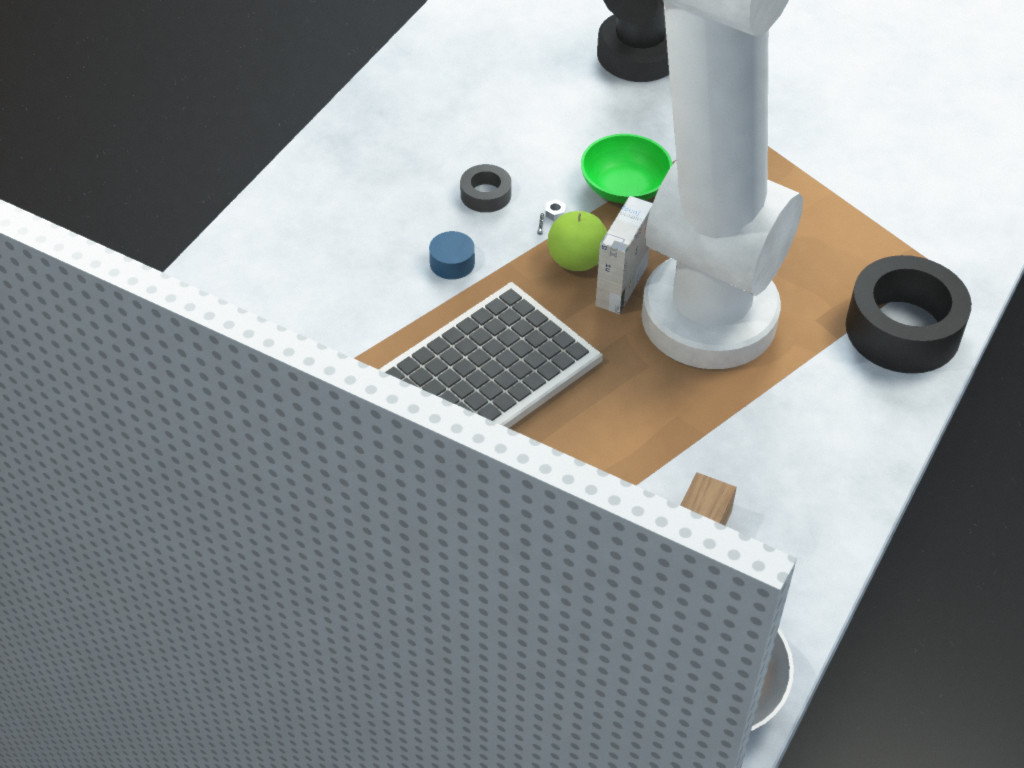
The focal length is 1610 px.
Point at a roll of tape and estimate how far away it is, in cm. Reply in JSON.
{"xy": [919, 291], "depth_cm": 160.6}
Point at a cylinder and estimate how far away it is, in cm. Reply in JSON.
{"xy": [452, 255], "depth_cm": 162.6}
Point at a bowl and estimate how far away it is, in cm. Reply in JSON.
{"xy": [625, 167], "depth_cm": 174.0}
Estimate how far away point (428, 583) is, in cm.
92.1
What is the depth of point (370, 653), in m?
1.026
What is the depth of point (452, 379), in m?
1.530
